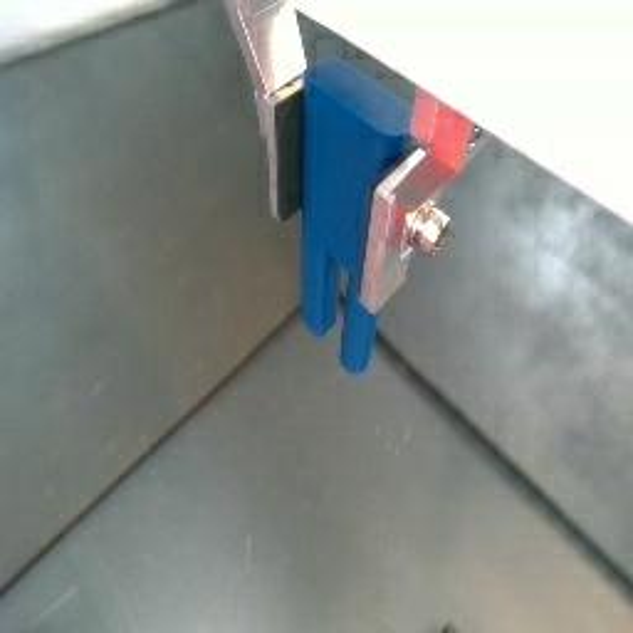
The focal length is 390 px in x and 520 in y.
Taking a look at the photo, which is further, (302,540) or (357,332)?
(302,540)

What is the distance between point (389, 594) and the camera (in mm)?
261

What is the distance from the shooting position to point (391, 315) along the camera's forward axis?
0.350m

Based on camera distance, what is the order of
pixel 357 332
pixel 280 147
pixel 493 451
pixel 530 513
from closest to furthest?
pixel 280 147
pixel 357 332
pixel 530 513
pixel 493 451

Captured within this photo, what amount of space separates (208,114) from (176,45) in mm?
42

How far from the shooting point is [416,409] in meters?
0.331

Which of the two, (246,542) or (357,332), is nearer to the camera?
(357,332)

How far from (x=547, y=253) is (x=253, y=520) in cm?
27.0

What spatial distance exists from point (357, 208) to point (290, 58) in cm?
4.3

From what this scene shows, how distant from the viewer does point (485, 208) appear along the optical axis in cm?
31.9

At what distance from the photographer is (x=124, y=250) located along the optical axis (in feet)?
0.899

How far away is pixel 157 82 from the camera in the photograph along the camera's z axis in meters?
0.283

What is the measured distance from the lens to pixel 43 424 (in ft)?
0.818

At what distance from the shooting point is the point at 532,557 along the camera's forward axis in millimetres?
280

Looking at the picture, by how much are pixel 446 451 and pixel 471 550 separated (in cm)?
5.8

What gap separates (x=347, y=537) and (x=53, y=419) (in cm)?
20.9

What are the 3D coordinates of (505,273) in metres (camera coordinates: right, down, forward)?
(0.158, -0.028, 0.310)

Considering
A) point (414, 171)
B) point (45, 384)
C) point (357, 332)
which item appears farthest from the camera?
point (45, 384)

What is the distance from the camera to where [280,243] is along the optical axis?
1.146 feet

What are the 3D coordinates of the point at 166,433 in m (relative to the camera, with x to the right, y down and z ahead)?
(-0.110, 0.067, 0.298)

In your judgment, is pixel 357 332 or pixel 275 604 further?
pixel 275 604

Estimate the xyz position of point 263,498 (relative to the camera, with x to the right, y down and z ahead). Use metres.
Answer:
(-0.034, 0.100, 0.286)

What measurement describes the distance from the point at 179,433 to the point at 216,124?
0.187m
